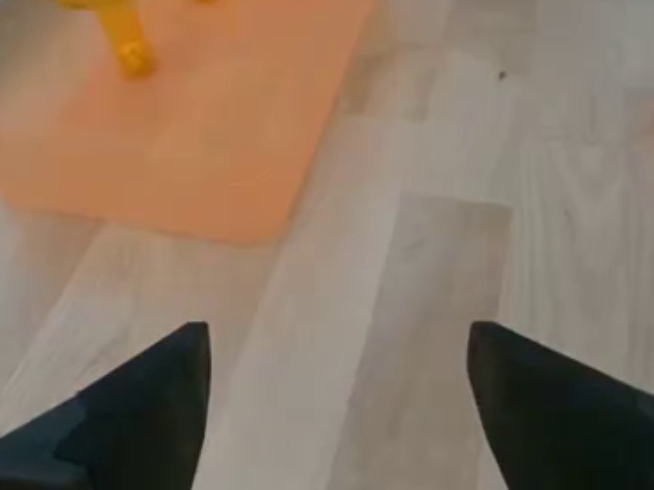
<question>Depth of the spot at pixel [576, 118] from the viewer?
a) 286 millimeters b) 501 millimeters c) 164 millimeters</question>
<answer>a)</answer>
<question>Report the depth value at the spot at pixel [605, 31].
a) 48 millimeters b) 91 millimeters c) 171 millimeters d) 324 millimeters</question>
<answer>d)</answer>
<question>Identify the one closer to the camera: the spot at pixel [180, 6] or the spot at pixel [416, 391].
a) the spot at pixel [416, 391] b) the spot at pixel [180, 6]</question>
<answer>a)</answer>
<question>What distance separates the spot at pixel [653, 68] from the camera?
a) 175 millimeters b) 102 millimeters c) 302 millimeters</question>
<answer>c)</answer>
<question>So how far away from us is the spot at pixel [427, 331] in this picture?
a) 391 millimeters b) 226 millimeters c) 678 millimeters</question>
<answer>b)</answer>
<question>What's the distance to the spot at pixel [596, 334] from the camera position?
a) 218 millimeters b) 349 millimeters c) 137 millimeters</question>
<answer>a)</answer>
